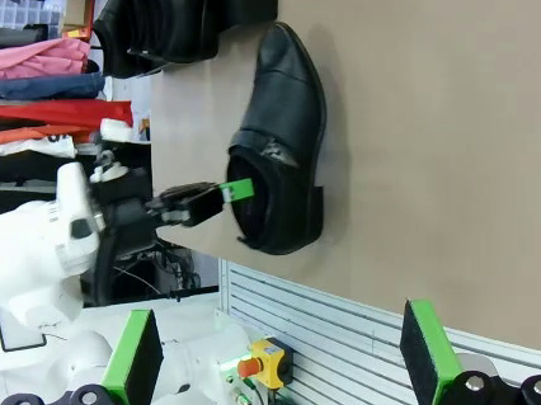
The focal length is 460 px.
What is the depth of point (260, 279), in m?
0.97
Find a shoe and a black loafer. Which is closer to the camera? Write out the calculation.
Shoe: at (111, 28), depth ≈ 69.2 cm
Black loafer: at (277, 141), depth ≈ 50.7 cm
Comparison: 50.7 < 69.2
Closer to the camera: black loafer
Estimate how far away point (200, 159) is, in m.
0.88
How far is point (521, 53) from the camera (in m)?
0.35
